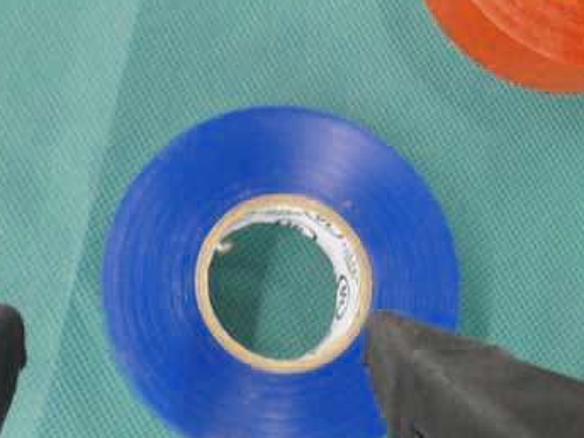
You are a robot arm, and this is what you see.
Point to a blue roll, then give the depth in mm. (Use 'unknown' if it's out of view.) (279, 284), 245 millimetres
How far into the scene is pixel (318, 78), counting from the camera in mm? 256 millimetres.
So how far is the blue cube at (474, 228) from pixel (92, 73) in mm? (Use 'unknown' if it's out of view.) unknown
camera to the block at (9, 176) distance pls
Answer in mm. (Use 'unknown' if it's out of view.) unknown
